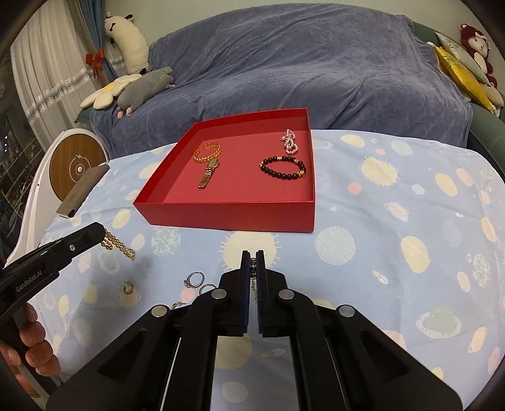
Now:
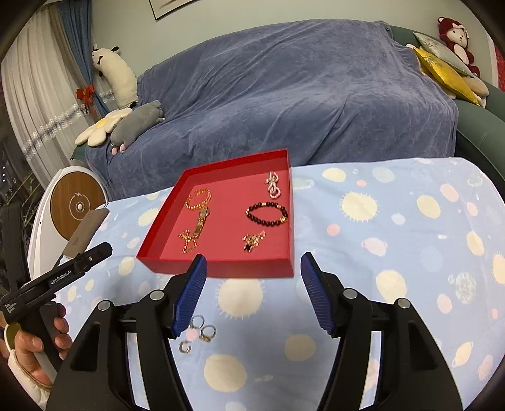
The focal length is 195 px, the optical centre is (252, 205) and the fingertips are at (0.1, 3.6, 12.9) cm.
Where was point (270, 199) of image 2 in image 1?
[287, 154]
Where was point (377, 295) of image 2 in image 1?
[403, 260]
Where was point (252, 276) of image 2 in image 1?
[265, 228]
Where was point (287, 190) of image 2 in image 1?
[305, 146]
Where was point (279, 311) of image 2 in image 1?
[295, 267]
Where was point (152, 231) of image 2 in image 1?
[154, 178]
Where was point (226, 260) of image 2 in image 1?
[238, 202]
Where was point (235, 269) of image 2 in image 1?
[246, 219]
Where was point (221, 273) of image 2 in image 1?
[229, 224]
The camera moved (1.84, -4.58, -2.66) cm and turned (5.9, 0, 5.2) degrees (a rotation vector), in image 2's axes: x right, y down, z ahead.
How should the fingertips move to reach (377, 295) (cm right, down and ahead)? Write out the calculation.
Same point in image 1: (403, 260)
Lens distortion: too large to triangulate
Depth by eye: about 17.9 cm
Right of the camera: about 15.0 cm
Down from the camera: about 10.7 cm
Offset = (right, down, depth) - fingertips = (15.0, 10.7, 17.9) - (0.1, 3.6, 12.9) = (14.9, 7.1, 5.0) cm
Between the fingers? no
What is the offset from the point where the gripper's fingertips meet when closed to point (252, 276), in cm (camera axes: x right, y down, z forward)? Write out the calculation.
Same point in image 1: (265, 228)
Lens distortion: too large to triangulate
Depth by eye: about 24.2 cm
Right of the camera: about 0.0 cm
Down from the camera: about 9.2 cm
Offset = (right, down, depth) - fingertips = (0.0, 9.2, 24.2) - (0.1, 3.6, 12.9) = (-0.1, 5.6, 11.3) cm
Between the fingers? no
